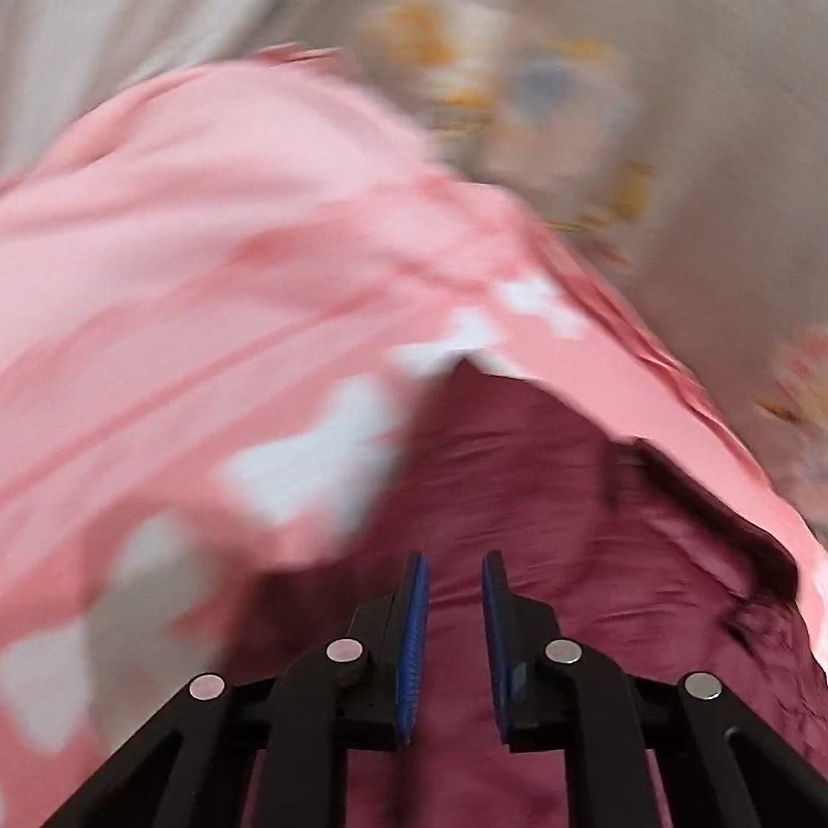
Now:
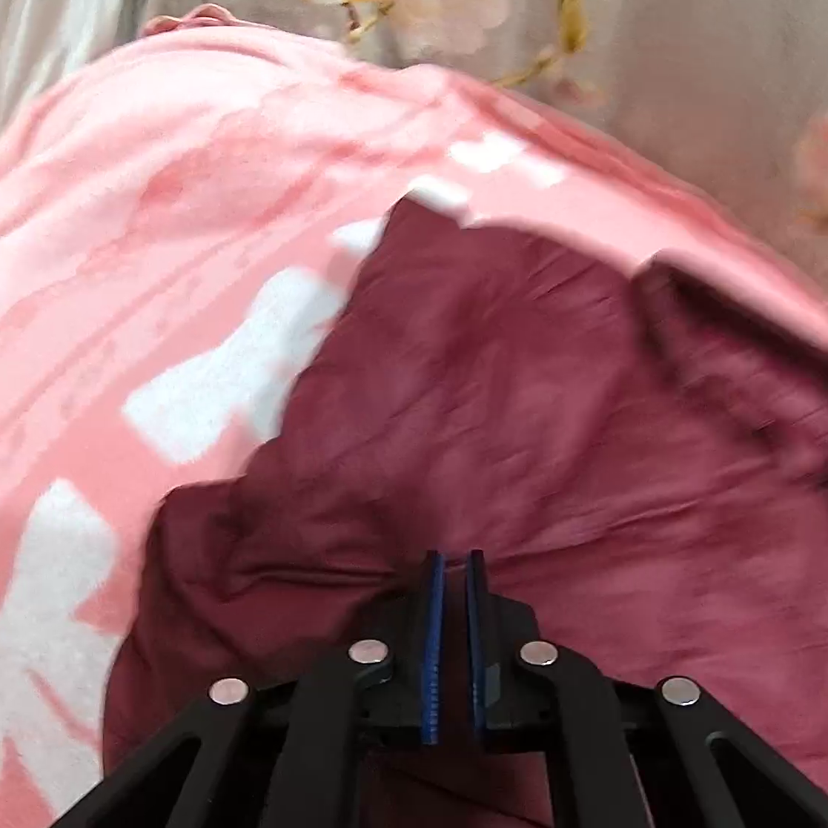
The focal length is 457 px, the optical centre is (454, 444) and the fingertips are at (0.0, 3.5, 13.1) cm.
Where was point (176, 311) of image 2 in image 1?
[260, 384]
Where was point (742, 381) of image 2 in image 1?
[678, 541]
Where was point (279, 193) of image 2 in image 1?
[355, 293]
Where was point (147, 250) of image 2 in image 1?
[229, 305]
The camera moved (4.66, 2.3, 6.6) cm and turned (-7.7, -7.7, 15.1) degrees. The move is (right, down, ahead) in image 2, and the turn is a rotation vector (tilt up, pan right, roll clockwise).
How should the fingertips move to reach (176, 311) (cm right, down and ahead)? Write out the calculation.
In image 1: (260, 384)
Lens distortion: too large to triangulate
Estimated depth: about 18.4 cm
Right of the camera: about -13.4 cm
Down from the camera: about -6.4 cm
From the fingertips = (right, down, depth) - fingertips = (-13.4, -6.4, 18.4) - (0.0, 3.5, 13.1) = (-13.4, -9.9, 5.3) cm
Between the fingers? no
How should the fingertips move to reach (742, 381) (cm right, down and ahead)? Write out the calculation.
In image 1: (678, 541)
Lens distortion: too large to triangulate
Estimated depth: about 19.8 cm
Right of the camera: about 14.7 cm
Down from the camera: about -3.2 cm
From the fingertips = (right, down, depth) - fingertips = (14.7, -3.2, 19.8) - (0.0, 3.5, 13.1) = (14.7, -6.7, 6.7) cm
Between the fingers? no
